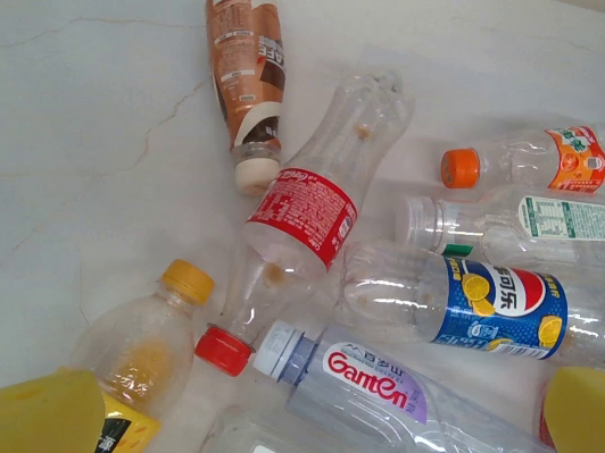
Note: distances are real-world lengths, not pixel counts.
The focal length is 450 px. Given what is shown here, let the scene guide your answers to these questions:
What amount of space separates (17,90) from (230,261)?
0.217 meters

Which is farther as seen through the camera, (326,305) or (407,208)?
(407,208)

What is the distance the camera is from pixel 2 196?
0.314 meters

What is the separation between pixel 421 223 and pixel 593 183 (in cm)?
14.2

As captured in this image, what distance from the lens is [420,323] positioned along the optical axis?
10.51 inches

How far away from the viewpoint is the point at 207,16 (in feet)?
1.127

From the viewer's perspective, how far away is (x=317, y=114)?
1.228 feet

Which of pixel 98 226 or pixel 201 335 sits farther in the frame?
pixel 98 226

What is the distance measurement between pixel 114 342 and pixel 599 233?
309 millimetres

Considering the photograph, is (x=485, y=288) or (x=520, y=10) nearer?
(x=485, y=288)

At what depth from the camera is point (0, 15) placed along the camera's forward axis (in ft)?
1.237

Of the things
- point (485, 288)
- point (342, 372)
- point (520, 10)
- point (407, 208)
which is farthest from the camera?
point (520, 10)

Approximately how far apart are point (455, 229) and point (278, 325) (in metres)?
0.136

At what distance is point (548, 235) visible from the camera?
0.939 ft

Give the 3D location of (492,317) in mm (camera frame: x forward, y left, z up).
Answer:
(260, -113, -54)

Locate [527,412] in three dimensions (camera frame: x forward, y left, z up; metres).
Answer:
(0.294, -0.151, -0.125)

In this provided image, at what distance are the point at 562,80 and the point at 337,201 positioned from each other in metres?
0.304

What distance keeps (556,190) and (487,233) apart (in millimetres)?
69

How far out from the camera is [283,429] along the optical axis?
0.779 ft

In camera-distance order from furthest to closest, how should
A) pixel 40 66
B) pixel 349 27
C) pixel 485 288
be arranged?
pixel 349 27, pixel 40 66, pixel 485 288

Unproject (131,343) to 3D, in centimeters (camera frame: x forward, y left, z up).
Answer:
(24.3, 9.2, -6.3)

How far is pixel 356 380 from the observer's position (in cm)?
23.9

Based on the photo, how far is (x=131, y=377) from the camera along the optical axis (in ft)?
0.766
